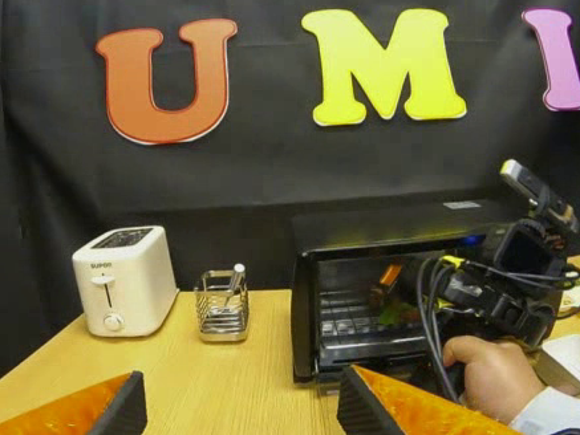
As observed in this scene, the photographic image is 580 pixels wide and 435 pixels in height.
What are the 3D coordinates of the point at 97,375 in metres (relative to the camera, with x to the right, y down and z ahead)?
(-0.243, 0.239, 0.476)

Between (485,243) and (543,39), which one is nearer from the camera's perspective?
(485,243)

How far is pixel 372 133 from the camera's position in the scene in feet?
2.706

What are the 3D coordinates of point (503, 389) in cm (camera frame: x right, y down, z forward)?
(17.1, 15.4, 27.9)

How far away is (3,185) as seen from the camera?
744 mm

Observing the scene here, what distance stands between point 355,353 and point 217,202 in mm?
476

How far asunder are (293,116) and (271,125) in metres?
0.050

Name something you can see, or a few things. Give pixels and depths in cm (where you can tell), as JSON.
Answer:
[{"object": "electric oven", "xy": [392, 292]}, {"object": "wire holder", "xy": [223, 305]}, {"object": "toaster", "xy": [124, 279], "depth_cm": 57.4}]

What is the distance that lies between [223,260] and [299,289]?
446 mm

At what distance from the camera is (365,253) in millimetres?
433

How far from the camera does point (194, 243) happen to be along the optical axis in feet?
2.804

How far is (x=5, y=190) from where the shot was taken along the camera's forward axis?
0.751m

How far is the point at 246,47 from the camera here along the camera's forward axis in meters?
0.796

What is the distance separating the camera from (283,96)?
0.812m

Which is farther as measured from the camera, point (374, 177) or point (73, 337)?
point (374, 177)

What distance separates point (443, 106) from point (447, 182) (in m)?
0.180

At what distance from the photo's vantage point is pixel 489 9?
0.790 m

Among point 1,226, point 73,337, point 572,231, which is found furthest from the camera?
point 1,226
